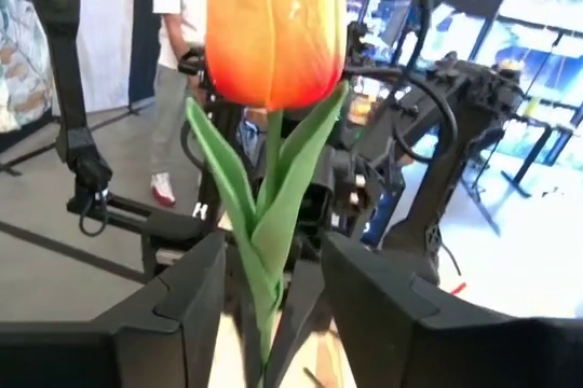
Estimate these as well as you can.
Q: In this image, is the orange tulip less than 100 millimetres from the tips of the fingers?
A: Yes
